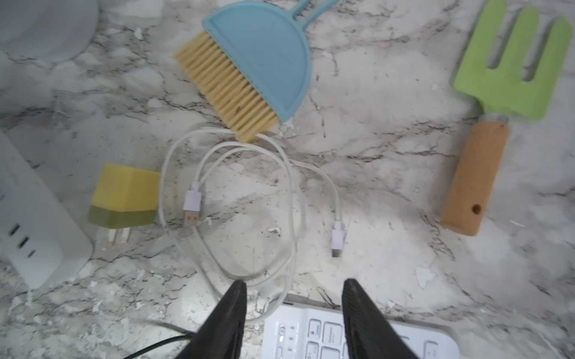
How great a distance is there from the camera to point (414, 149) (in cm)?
17.2

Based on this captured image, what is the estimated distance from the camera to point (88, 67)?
209 mm

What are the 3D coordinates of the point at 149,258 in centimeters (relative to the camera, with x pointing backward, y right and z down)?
(-18.6, -13.0, 6.9)

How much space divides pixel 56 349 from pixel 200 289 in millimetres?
150

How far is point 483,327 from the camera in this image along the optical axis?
0.16m

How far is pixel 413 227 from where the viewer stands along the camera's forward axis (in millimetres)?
167

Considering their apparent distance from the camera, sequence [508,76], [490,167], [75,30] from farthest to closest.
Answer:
[75,30] → [508,76] → [490,167]

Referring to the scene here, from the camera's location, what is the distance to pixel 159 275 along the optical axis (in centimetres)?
18.4

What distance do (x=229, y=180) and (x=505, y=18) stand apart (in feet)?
0.91

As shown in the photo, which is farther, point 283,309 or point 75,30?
point 75,30

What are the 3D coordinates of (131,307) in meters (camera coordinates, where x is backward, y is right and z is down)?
(-0.184, -0.145, 0.111)

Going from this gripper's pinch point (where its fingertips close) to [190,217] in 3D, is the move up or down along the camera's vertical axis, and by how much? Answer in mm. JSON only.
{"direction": "up", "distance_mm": 20}

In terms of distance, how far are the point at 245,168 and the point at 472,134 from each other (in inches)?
7.34

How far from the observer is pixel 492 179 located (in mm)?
144

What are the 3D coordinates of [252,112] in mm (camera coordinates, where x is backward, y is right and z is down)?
(-179, -32, -55)

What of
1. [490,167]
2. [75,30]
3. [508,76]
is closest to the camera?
[490,167]

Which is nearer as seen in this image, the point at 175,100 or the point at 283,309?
the point at 283,309

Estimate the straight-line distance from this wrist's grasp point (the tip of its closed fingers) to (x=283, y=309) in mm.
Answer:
91

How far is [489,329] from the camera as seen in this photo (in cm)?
15.5

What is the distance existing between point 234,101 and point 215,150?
0.147 feet

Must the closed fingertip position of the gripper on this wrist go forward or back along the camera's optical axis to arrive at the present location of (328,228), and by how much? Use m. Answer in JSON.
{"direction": "forward", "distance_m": 0.078}

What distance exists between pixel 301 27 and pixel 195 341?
0.22m

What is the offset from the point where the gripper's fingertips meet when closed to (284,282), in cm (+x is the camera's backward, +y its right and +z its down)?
(-7.8, -0.4, 3.3)

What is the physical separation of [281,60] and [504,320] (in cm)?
26.7

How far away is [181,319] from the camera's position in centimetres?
17.9

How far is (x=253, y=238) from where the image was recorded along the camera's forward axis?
0.587 ft

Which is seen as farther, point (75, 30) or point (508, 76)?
point (75, 30)
